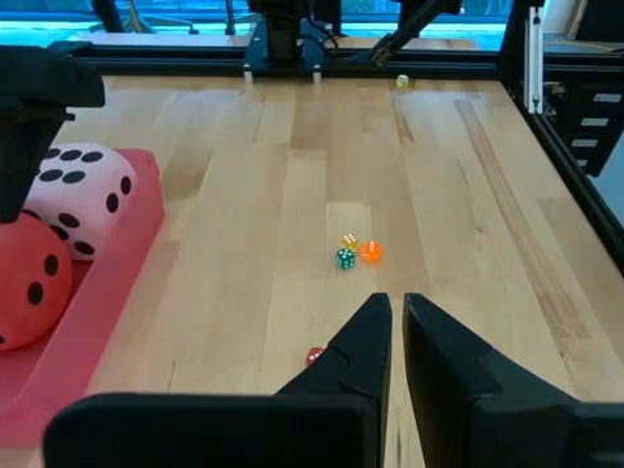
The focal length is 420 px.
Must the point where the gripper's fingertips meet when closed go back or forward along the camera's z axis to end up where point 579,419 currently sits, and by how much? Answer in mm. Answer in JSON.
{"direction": "back", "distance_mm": 75}

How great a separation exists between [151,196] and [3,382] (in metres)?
0.178

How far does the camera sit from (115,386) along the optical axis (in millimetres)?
306

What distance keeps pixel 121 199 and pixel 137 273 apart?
0.067 meters

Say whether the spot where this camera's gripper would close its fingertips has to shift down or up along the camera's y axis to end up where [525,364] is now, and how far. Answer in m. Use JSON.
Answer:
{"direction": "down", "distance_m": 0.081}

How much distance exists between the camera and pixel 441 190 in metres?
0.457

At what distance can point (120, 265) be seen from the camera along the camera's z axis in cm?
34.8

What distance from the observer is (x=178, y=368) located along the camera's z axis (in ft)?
1.033

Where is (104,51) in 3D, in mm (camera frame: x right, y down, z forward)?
(-332, -294, 711)

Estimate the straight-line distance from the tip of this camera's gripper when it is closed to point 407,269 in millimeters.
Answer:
278

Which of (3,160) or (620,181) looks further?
(620,181)

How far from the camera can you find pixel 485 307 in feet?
1.136

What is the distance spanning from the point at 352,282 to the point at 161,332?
159 millimetres

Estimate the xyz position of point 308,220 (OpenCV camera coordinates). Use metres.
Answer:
(-0.002, -0.014, 0.427)

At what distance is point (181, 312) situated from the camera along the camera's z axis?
1.148 feet

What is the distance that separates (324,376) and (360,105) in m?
0.573

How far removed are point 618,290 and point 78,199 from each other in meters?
0.460

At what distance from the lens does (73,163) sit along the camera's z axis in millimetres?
356

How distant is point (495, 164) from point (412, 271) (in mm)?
212

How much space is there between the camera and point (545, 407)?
0.039 m

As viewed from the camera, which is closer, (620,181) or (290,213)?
(290,213)

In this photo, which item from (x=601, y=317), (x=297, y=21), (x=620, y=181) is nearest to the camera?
(x=601, y=317)

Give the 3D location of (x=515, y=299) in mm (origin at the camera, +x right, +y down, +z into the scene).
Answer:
(178, 57, 351)

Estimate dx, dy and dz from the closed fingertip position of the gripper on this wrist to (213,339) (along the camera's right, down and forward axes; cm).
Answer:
(-9.5, 6.1, 22.3)

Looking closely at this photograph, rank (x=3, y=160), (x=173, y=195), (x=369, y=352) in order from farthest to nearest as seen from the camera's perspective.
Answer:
(x=173, y=195) > (x=3, y=160) > (x=369, y=352)

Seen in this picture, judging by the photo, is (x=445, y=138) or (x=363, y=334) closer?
(x=363, y=334)

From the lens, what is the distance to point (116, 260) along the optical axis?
340mm
